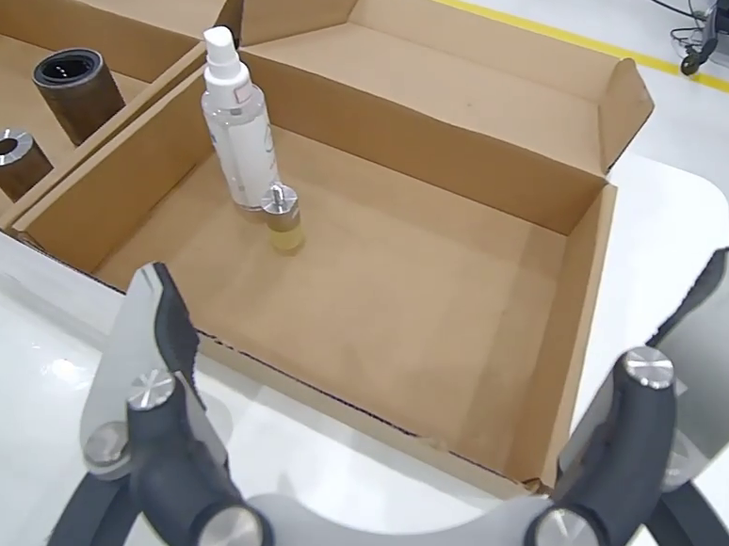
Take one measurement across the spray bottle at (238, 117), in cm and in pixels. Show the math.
Actual size ≈ 4.1 cm
Edges: (208, 128), (266, 108)
Size in the image = √((266 − 208)² + (128 − 108)²) = 61 px
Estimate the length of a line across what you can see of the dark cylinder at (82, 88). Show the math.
Actual size ≈ 5.3 cm
Edges: (50, 109), (109, 71)
Size in the image = √((109 − 50)² + (109 − 71)²) = 70 px
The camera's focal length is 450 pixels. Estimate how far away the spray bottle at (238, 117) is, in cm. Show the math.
Depth = focal length × actual size / size in the image = 450 × 4.1 / 61 = 30.2 cm
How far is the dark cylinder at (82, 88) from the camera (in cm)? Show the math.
Depth = focal length × actual size / size in the image = 450 × 5.3 / 70 = 34.1 cm
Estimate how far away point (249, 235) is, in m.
0.345
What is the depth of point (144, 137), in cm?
31.7
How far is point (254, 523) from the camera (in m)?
0.057
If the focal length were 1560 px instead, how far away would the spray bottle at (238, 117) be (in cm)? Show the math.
Depth = focal length × actual size / size in the image = 1560 × 4.1 / 61 = 104.9 cm
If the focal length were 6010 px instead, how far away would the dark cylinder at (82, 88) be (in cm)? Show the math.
Depth = focal length × actual size / size in the image = 6010 × 5.3 / 70 = 455.0 cm
